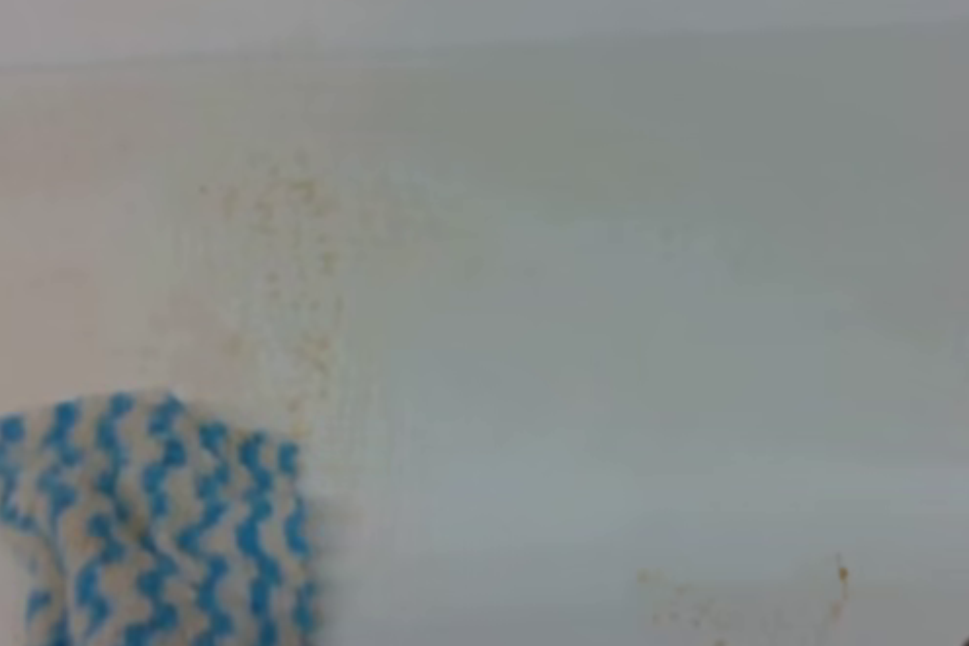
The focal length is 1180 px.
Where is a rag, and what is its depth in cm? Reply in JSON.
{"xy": [151, 557], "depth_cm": 29.2}
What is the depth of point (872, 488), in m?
0.344
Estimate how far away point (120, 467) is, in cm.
31.7
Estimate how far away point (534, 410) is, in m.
0.368
